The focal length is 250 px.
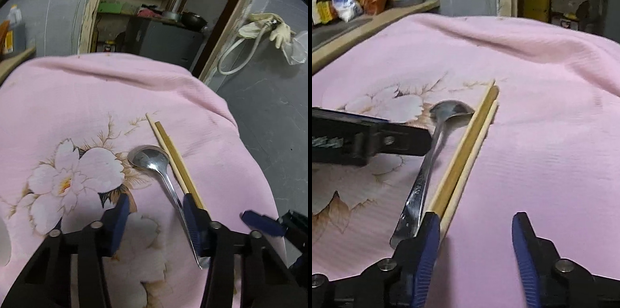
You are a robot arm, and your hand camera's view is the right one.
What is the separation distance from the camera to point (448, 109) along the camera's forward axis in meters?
0.224

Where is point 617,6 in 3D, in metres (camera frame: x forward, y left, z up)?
(0.736, -0.626, 0.617)

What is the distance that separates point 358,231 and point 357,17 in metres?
0.805

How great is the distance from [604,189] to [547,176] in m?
0.041

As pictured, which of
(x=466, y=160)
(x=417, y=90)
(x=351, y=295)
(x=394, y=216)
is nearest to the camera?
(x=351, y=295)

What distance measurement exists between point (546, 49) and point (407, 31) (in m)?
0.258

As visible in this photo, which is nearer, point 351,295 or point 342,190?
point 351,295

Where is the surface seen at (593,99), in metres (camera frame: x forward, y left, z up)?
(0.218, -0.127, 0.055)

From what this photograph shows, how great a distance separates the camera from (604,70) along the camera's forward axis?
22.9cm

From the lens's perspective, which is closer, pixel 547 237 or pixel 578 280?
pixel 578 280

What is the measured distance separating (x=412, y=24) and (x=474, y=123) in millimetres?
340

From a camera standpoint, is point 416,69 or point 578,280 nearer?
point 578,280

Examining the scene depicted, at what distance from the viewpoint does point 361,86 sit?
0.934 ft

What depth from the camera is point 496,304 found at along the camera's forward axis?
0.105m

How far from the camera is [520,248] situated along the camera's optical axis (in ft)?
0.338

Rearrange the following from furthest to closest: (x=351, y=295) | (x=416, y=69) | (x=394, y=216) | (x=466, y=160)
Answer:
(x=416, y=69)
(x=466, y=160)
(x=394, y=216)
(x=351, y=295)

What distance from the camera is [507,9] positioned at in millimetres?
675

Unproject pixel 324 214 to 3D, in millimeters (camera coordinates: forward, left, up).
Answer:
(152, 102, -43)

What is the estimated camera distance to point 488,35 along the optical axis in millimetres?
315

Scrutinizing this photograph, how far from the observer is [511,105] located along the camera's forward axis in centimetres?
22.6

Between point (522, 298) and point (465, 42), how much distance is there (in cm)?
33.3

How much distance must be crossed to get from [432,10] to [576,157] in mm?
753

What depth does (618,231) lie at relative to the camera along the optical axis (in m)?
0.120
